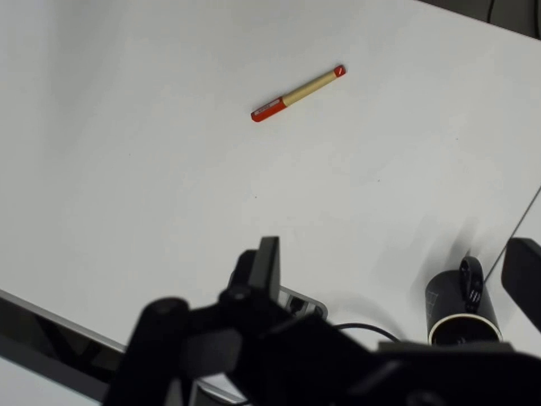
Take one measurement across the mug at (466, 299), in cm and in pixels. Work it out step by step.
Real size ≈ 7.8 cm
Edges: (425, 303), (489, 298)
Size in the image = √((489 − 425)² + (303 − 298)²) = 64 px
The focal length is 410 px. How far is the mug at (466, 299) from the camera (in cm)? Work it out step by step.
Depth = focal length × real size ÷ size in the image = 410 × 7.8 ÷ 64 = 50.0 cm
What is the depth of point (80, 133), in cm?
62.2
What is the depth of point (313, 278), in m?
0.63
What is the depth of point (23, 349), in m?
0.78
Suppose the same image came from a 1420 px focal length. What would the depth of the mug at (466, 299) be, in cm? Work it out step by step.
Depth = focal length × real size ÷ size in the image = 1420 × 7.8 ÷ 64 = 173.1 cm
